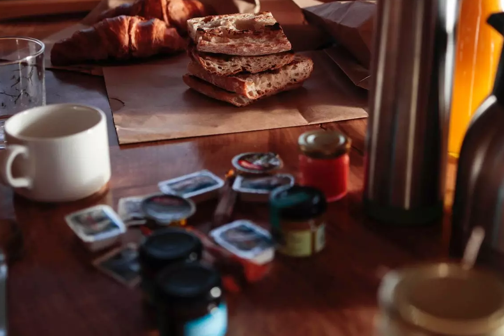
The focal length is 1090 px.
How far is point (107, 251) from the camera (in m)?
0.912
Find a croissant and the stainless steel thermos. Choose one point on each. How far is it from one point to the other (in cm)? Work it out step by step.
Croissant: at (118, 41), depth ≈ 131.6 cm
Stainless steel thermos: at (412, 57), depth ≈ 90.5 cm
Offset across the image ≈ 31.8 cm
Depth offset = 131.6 - 90.5 = 41.1 cm
Total distance = √(offset across the image² + depth offset²) = √(31.8² + 41.1²) = 52.0 cm
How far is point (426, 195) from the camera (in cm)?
94.0
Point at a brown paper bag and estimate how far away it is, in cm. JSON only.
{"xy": [200, 114], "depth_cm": 116.7}
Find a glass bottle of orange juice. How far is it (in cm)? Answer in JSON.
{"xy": [480, 7], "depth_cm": 103.1}
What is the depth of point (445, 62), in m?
0.913
